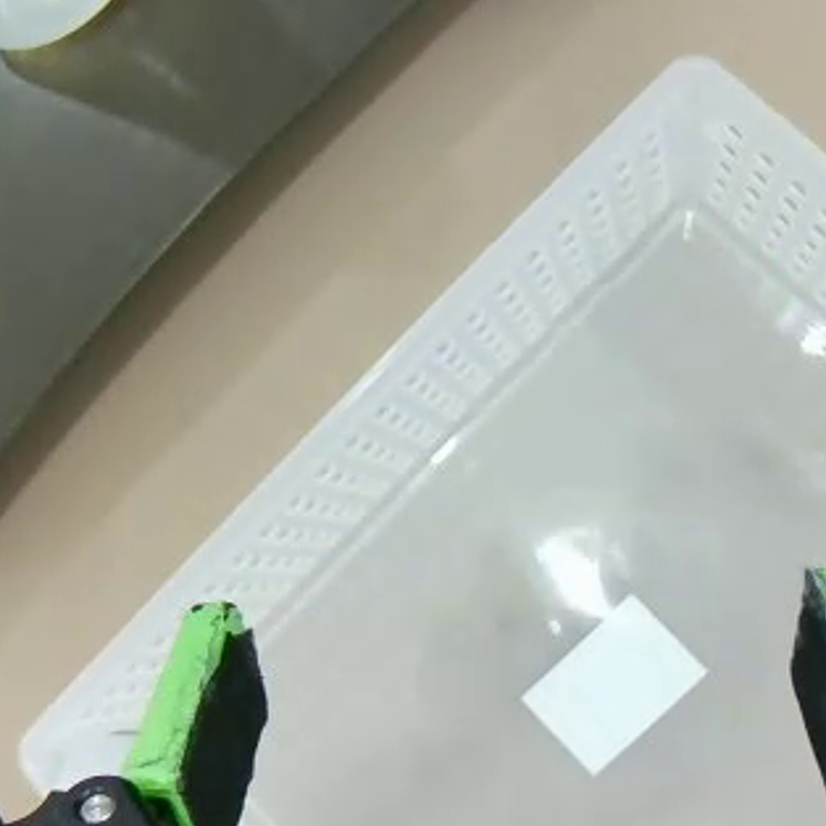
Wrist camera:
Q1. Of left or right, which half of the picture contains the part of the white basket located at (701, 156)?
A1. right

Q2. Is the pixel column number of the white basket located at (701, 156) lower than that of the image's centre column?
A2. no

